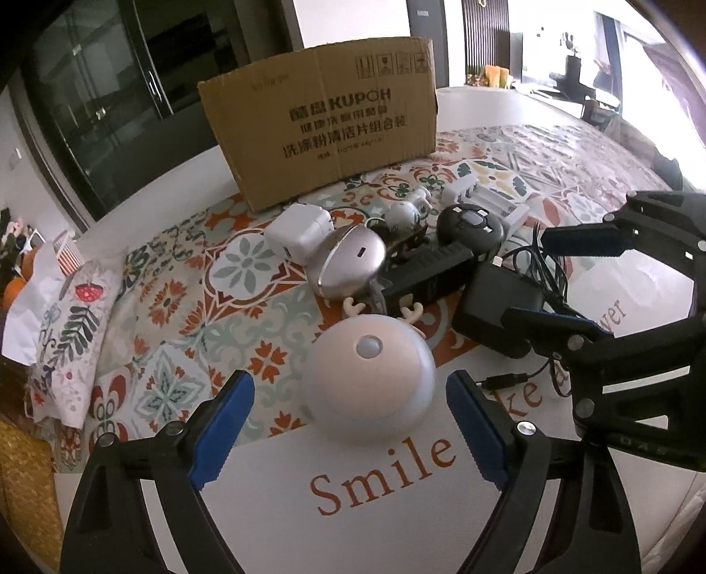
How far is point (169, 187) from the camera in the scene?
0.398 metres

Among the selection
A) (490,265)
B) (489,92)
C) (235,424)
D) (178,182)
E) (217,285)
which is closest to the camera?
(235,424)

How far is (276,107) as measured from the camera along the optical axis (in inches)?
7.00

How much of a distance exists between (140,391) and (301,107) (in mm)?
278

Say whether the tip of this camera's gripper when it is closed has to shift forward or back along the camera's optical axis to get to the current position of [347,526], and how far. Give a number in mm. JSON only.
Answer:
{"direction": "back", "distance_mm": 21}

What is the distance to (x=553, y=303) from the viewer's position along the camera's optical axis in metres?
0.136

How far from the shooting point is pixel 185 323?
0.201 meters

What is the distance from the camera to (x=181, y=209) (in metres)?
0.327

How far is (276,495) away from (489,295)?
0.170 metres

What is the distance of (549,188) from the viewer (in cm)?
24.0

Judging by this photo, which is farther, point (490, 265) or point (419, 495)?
point (490, 265)

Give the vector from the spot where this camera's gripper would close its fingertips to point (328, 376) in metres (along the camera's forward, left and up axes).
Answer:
(-0.001, 0.010, -0.002)

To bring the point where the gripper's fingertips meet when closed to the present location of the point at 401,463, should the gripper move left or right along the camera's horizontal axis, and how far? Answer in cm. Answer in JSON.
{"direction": "right", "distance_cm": 2.8}

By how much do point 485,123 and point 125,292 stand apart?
1.982ft

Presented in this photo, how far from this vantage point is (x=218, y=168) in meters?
0.381

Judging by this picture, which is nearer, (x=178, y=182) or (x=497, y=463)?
(x=497, y=463)

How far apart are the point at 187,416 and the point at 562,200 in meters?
0.418

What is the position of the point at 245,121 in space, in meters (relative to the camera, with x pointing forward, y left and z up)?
(0.176, 0.085, 0.147)

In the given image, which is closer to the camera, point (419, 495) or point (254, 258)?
point (419, 495)

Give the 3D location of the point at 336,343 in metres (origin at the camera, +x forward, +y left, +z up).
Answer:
(0.138, 0.007, -0.022)

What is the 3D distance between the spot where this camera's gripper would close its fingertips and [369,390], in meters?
0.015

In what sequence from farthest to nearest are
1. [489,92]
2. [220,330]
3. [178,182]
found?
[489,92]
[178,182]
[220,330]

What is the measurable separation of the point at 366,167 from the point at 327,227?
0.352 ft

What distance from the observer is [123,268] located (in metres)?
0.249

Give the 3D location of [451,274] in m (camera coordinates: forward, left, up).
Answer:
(0.167, -0.066, 0.017)

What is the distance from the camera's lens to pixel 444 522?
10.2 cm

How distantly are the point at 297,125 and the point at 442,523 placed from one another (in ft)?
0.996
